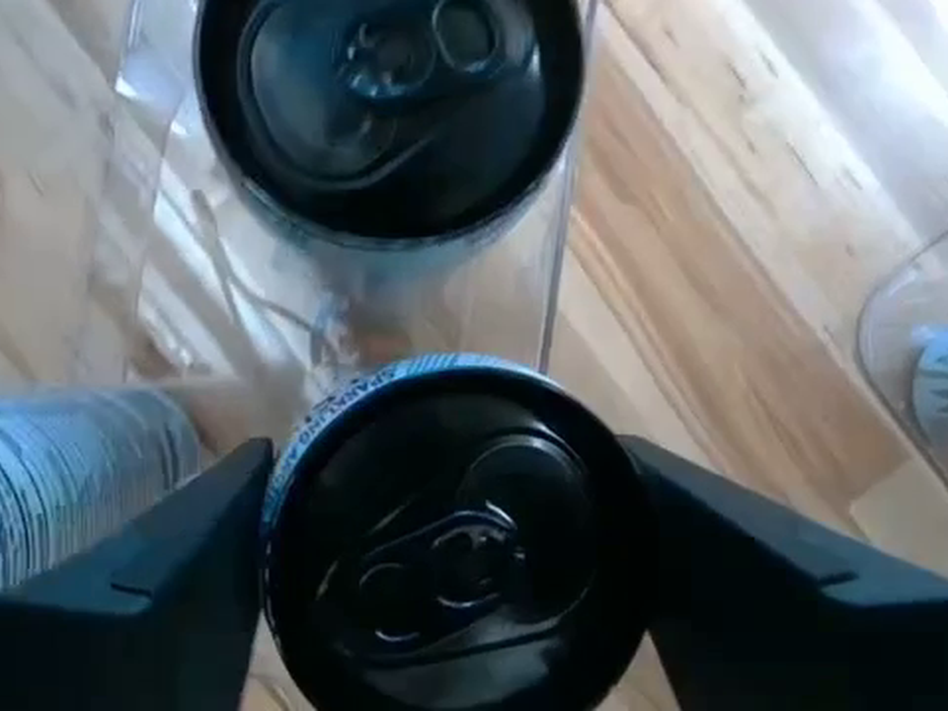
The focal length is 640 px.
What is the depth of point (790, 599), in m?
0.06
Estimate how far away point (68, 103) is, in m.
0.25
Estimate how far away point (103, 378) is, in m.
0.24
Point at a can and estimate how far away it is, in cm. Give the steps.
Location: (461, 530)
Edge pixels: (261, 532), (652, 532)
Apparent size = 652 − 261 = 391 px
Actual size ≈ 5.4 cm
Distance = focal length × actual size ÷ apparent size = 640 × 5.4 ÷ 391 = 8.8 cm
